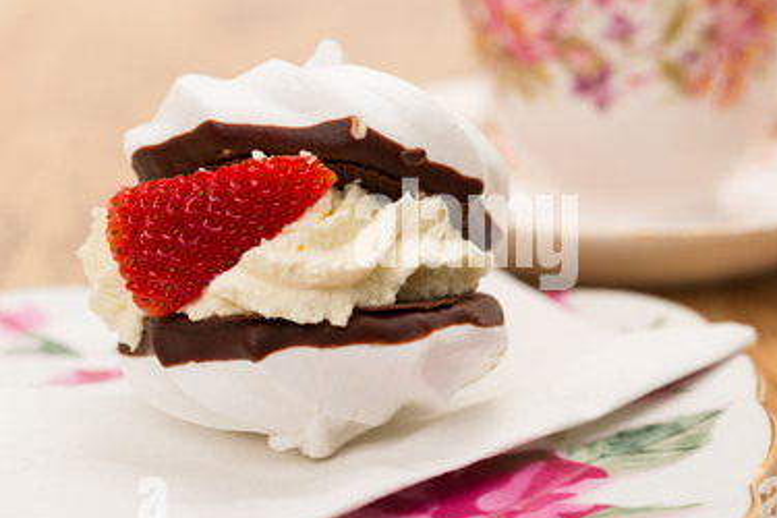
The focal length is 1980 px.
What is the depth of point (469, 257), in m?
0.335
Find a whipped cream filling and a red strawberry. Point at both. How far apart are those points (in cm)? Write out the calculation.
Whipped cream filling: pixel (315, 264), depth ≈ 32.2 cm
Red strawberry: pixel (206, 224), depth ≈ 32.6 cm
Offset in the image plane ≈ 1.9 cm
Depth offset = 32.6 - 32.2 = 0.4 cm
Distance = √(offset in the image plane² + depth offset²) = √(1.9² + 0.4²) = 1.9 cm
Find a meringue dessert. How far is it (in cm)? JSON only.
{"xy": [299, 253], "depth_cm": 32.5}
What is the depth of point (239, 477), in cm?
32.5
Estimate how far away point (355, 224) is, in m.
0.330
